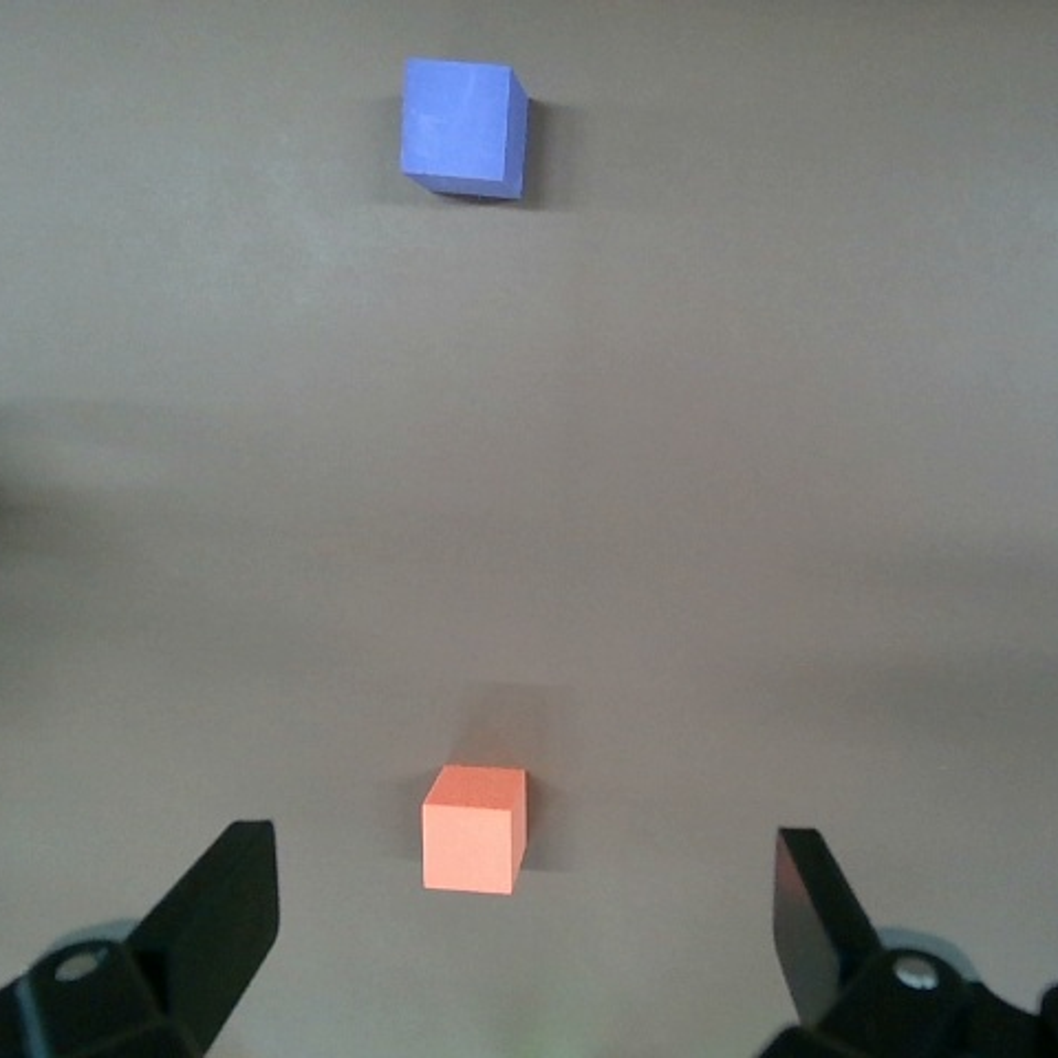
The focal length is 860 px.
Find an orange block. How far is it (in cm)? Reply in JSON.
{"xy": [474, 810], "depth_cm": 56.8}
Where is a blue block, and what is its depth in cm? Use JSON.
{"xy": [463, 109], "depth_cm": 47.3}
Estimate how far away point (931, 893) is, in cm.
61.2
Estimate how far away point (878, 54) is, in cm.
50.2
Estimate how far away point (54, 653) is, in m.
0.631
